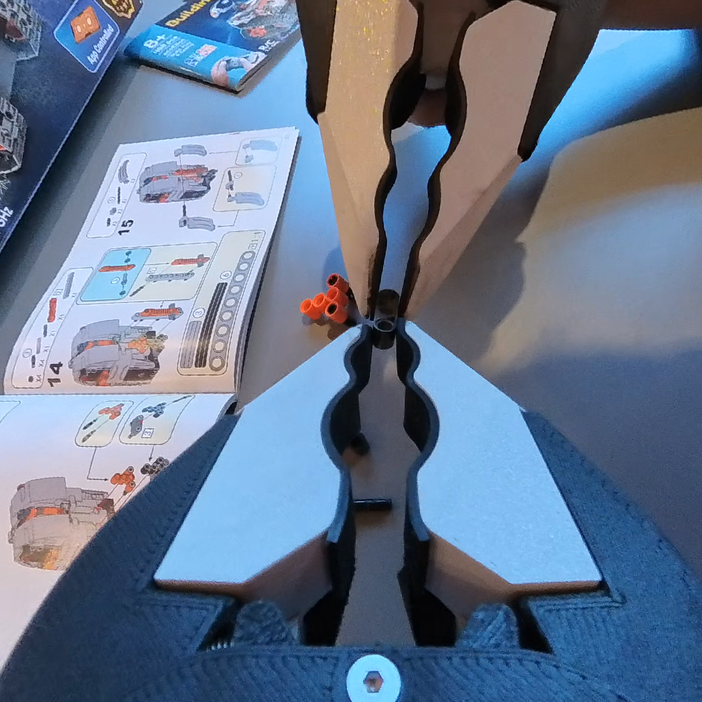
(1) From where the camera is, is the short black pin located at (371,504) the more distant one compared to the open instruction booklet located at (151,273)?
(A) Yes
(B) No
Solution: B
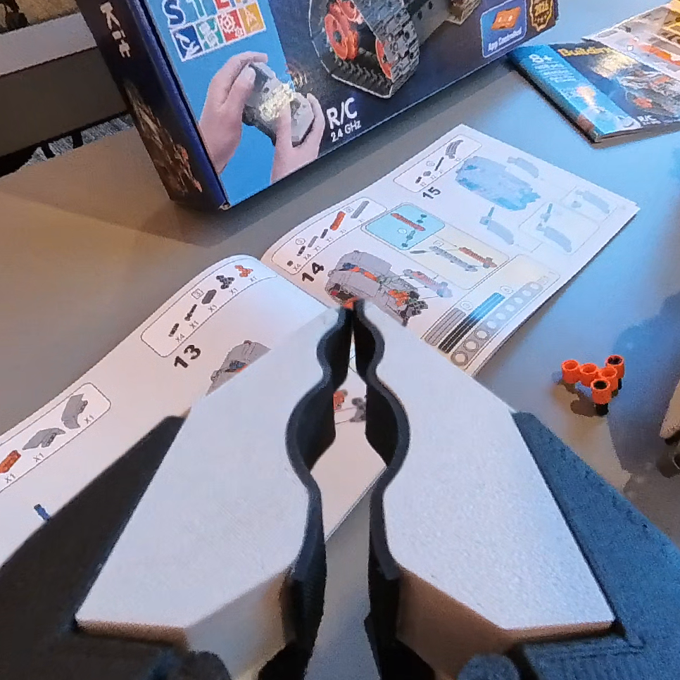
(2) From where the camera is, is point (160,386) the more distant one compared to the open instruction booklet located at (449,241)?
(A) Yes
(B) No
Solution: B
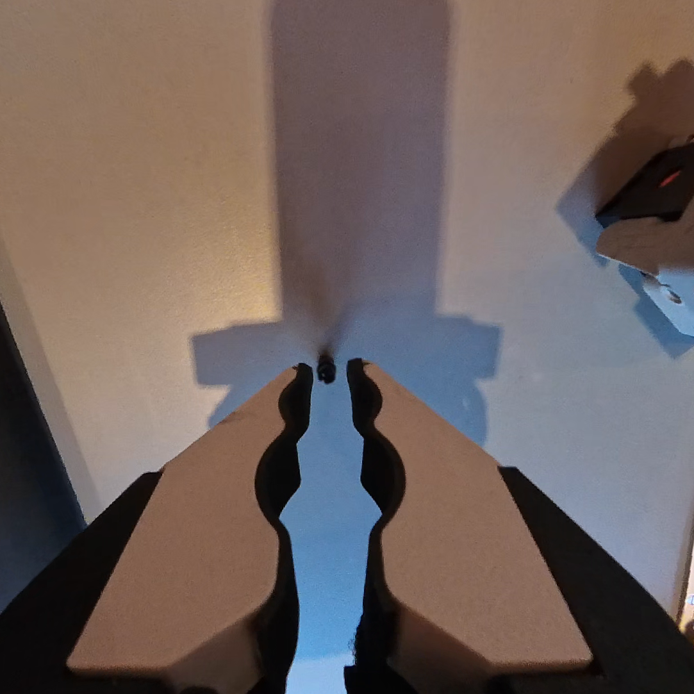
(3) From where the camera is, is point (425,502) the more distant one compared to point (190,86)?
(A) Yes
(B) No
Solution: B
